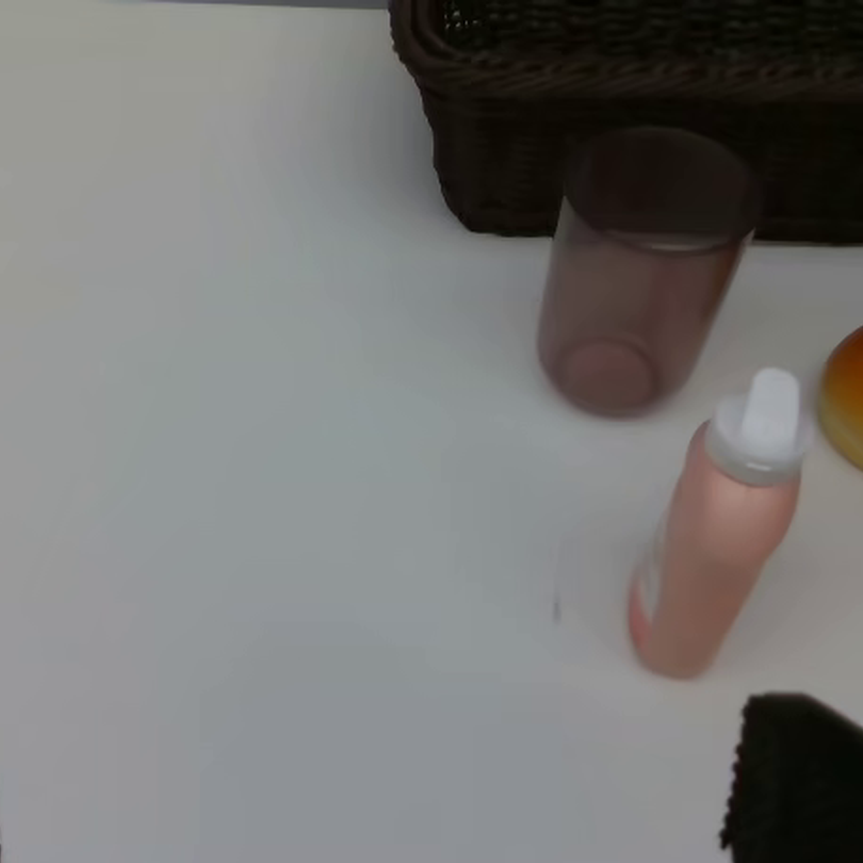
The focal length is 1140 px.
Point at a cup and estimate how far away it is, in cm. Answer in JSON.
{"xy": [662, 206], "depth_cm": 40.0}
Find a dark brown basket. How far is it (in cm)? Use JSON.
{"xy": [807, 85], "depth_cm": 44.0}
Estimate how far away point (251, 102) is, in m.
0.588
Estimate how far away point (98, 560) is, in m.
0.433
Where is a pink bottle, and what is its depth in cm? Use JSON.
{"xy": [732, 507], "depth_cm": 33.2}
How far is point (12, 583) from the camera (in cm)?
42.8
